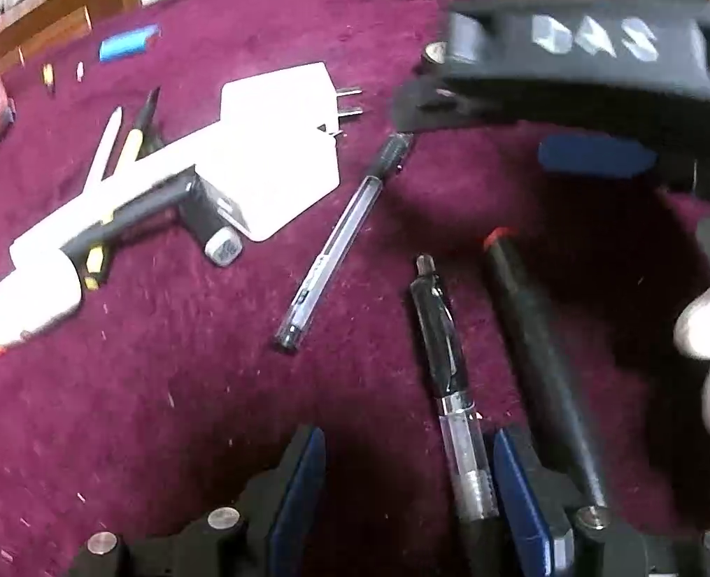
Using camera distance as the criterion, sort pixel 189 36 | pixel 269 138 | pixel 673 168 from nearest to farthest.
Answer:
pixel 673 168
pixel 269 138
pixel 189 36

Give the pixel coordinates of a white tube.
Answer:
(30, 299)

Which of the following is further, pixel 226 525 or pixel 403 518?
pixel 403 518

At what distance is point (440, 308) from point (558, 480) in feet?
0.212

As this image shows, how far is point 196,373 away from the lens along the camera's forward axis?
13.5 centimetres

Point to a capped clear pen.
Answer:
(338, 243)

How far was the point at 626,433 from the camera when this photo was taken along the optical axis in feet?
0.351

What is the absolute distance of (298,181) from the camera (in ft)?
0.511

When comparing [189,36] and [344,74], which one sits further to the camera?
[189,36]

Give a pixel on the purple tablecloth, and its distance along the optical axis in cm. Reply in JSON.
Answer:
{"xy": [149, 397], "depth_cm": 13.1}

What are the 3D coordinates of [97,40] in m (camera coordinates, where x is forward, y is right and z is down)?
(0.409, -0.338, -0.317)

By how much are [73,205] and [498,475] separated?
189 millimetres

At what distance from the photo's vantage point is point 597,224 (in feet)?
0.515

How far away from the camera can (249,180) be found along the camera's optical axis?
152mm

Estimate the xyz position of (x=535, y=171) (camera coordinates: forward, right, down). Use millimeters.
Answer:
(179, 80, -55)

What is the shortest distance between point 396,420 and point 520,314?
0.164 feet

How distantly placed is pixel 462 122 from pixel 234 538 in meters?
0.110

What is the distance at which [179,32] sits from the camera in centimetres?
35.6

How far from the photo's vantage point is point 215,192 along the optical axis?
0.155m

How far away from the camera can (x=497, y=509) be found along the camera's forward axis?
97mm
